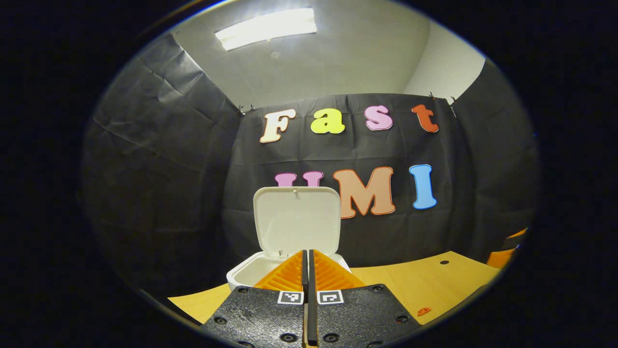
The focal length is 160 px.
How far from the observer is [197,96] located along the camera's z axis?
58.8cm

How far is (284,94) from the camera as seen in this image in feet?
6.230

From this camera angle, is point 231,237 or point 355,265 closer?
point 355,265

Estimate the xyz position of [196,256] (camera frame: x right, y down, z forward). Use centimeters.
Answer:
(-66.4, 54.4, 59.4)

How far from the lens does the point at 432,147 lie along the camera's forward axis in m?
0.673

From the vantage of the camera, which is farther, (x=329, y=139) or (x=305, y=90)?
(x=305, y=90)

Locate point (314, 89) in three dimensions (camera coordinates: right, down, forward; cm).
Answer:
(6.9, -135.8, 181.6)

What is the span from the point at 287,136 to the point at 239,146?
1.282ft

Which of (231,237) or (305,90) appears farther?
(305,90)

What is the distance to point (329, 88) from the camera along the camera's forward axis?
1.795 meters

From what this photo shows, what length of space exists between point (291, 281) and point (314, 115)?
103.9 centimetres

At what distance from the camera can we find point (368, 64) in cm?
129.1

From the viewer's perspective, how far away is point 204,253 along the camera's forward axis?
666mm

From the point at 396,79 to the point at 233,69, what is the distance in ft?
7.116

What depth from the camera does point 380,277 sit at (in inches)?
19.71

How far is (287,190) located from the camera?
1.000 ft

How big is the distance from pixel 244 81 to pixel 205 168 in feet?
5.357
